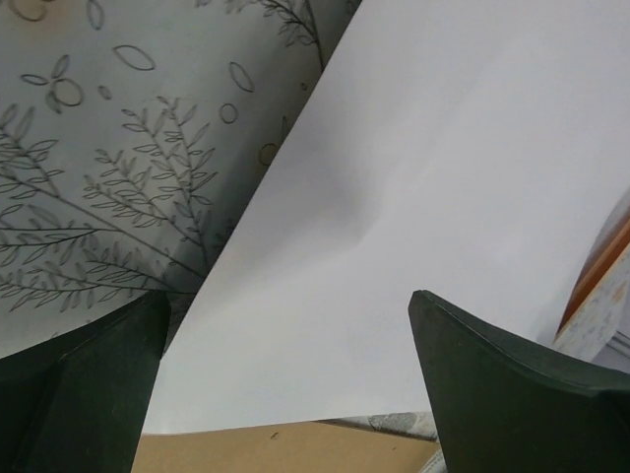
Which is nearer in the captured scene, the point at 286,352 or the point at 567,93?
the point at 286,352

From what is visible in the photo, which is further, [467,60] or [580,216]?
[580,216]

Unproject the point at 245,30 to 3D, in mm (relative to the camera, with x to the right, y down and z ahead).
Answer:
(-20, -60, 122)

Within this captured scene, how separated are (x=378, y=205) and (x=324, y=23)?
3.18 inches

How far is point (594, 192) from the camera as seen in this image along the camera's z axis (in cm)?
35.7

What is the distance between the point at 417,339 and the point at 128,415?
3.54 inches

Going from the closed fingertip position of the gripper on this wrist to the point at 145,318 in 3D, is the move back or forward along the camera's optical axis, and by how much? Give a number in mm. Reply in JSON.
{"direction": "back", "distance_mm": 28}

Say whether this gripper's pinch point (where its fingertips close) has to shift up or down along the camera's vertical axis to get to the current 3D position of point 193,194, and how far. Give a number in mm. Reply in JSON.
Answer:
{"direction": "up", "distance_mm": 34}

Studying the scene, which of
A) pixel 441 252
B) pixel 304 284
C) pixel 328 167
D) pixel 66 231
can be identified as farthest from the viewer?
pixel 441 252

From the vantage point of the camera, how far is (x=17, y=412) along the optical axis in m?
0.06

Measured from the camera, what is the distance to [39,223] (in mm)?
112

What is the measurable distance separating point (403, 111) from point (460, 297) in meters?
0.16

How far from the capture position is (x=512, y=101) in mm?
221

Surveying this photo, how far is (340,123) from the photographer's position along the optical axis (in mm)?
156

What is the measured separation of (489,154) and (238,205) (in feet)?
0.49

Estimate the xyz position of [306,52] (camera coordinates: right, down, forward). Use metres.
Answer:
(-0.003, -0.060, 0.138)

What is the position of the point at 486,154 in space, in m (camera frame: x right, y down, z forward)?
(0.091, -0.043, 0.228)

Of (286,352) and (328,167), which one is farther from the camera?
(286,352)

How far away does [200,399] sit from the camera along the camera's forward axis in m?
0.18

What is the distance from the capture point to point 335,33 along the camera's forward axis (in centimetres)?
14.1

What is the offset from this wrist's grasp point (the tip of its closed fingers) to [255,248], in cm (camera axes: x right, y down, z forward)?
(-1.4, -1.6, 1.1)

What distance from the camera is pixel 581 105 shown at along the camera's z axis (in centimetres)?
27.3

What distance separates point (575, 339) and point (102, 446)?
2.338 feet

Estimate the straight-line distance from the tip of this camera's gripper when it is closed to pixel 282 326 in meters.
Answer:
0.04

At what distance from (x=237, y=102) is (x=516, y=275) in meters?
0.28

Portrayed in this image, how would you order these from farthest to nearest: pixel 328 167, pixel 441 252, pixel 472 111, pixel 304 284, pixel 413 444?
pixel 413 444, pixel 441 252, pixel 472 111, pixel 304 284, pixel 328 167

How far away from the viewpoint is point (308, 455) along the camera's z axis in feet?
0.90
